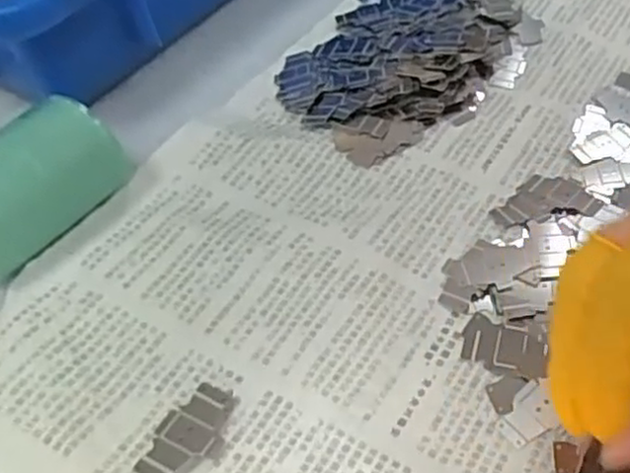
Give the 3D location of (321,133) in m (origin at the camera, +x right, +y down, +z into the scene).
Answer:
(0.005, -0.045, 0.320)

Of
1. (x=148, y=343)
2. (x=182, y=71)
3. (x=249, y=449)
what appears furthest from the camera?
(x=182, y=71)

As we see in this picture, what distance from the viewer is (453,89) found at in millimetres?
323

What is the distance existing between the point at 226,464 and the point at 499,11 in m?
0.261

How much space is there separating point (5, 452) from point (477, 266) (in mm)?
169

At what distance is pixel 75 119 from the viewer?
0.943ft

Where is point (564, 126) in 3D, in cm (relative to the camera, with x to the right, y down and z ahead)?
(11.5, -5.1, 31.1)

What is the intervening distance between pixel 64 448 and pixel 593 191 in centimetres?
21.8

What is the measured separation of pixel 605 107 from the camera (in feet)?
1.036

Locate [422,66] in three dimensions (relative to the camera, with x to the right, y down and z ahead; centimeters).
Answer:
(5.1, -8.0, 33.0)

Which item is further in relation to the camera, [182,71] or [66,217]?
[182,71]

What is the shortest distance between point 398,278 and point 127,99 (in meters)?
0.160

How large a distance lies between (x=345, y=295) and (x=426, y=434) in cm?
6.1

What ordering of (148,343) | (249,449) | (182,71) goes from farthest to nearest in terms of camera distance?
(182,71), (148,343), (249,449)

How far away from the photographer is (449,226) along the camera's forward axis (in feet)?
0.926

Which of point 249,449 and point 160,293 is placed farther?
point 160,293

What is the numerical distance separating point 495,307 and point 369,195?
0.247ft

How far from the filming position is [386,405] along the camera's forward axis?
0.781 feet

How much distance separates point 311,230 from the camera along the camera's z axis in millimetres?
285

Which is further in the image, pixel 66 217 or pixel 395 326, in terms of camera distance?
pixel 66 217

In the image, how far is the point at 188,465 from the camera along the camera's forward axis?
0.766 feet

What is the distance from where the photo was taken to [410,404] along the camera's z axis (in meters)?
0.238

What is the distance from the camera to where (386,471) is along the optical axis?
0.731 feet
